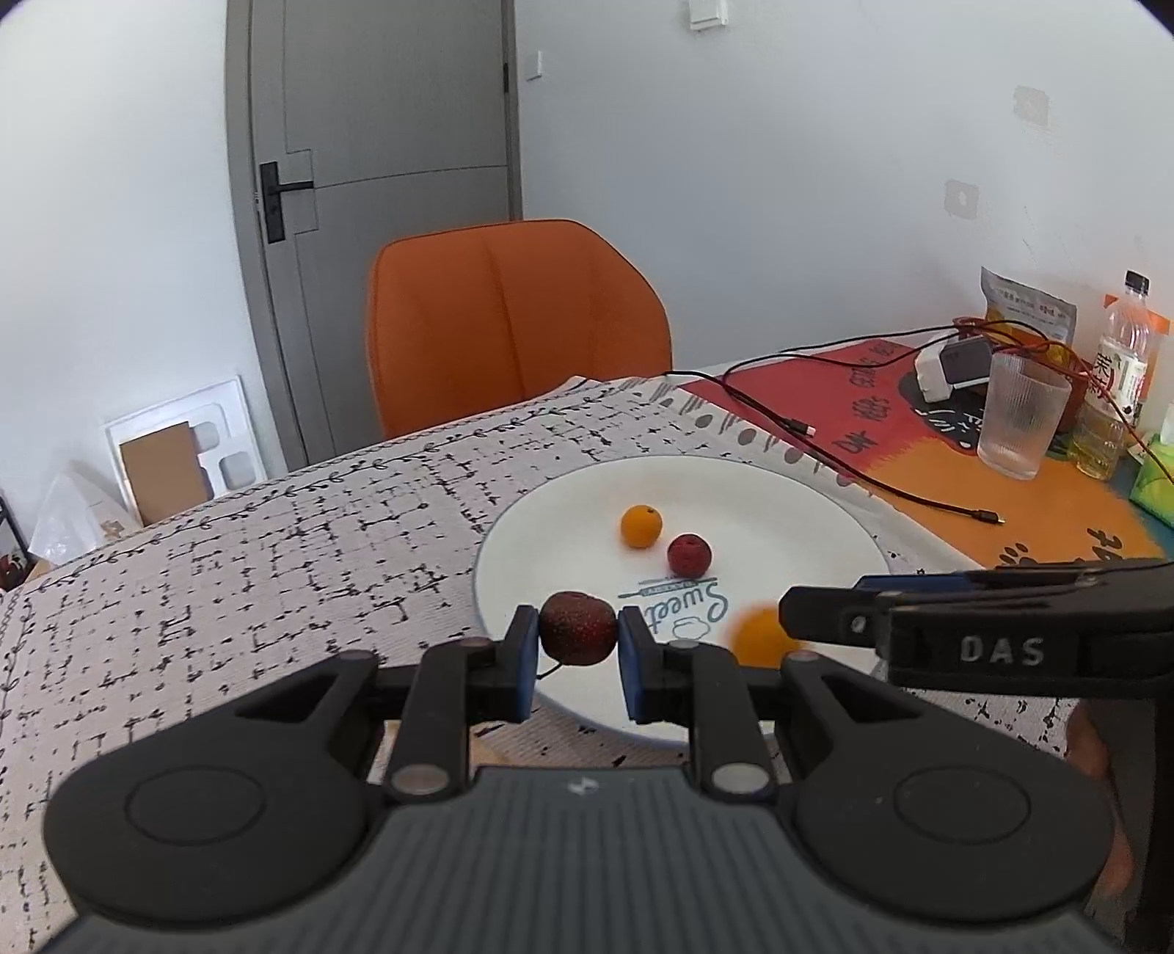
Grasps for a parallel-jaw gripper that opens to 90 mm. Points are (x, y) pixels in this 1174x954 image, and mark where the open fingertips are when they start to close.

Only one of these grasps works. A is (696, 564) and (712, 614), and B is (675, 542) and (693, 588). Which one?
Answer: B

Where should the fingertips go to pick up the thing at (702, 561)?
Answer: [[642, 557], [737, 569]]

